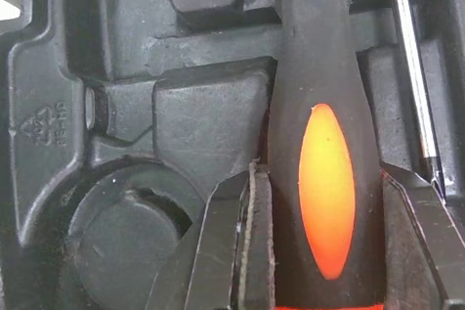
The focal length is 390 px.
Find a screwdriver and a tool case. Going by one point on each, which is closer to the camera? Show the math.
Screwdriver: at (323, 156), depth ≈ 8.3 cm
Tool case: at (128, 81), depth ≈ 12.9 cm
Comparison: 8.3 < 12.9
Answer: screwdriver
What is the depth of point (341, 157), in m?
0.083
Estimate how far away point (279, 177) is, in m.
0.084
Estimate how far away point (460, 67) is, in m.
0.105
